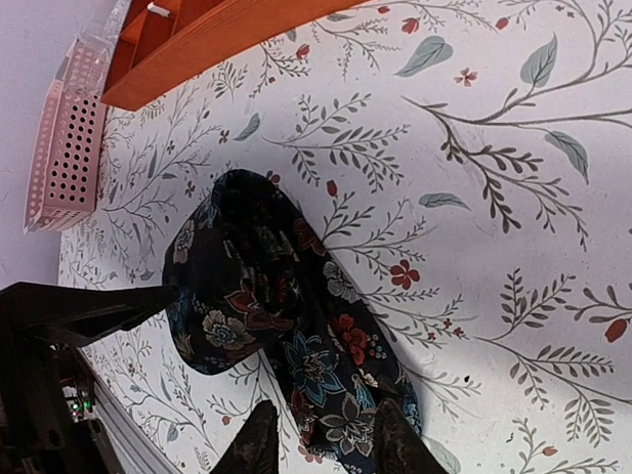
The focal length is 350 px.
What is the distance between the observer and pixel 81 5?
20.57 inches

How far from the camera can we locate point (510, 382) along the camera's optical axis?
5.00 inches

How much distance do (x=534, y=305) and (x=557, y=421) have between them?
0.178ft

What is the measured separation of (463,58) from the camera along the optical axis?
0.149 metres

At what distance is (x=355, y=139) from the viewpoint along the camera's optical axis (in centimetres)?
18.4

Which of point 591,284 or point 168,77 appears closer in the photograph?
point 591,284

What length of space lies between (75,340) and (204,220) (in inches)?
3.79

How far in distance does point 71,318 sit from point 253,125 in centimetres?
17.1

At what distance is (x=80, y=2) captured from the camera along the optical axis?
1.699 ft

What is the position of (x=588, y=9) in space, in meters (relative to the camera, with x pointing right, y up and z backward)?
(0.132, 0.110, -0.108)

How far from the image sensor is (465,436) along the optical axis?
13.5 cm

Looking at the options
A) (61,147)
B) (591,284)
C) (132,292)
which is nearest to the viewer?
(591,284)

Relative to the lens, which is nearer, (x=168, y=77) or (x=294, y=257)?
(x=294, y=257)

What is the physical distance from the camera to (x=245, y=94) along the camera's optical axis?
0.244 meters

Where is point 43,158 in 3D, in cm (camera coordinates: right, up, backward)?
(-51.2, 14.6, -50.8)

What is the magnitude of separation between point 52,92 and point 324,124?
64.9 centimetres

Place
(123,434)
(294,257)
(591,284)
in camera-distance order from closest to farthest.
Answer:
(591,284) < (294,257) < (123,434)

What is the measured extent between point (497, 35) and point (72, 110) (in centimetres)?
51.9

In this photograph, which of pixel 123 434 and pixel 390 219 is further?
pixel 123 434

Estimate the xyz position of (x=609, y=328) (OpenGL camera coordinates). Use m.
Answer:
(0.119, -0.038, -0.104)

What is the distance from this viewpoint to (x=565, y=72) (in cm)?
11.9

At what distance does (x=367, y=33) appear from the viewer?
0.184 m

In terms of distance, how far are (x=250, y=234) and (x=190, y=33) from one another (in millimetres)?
173
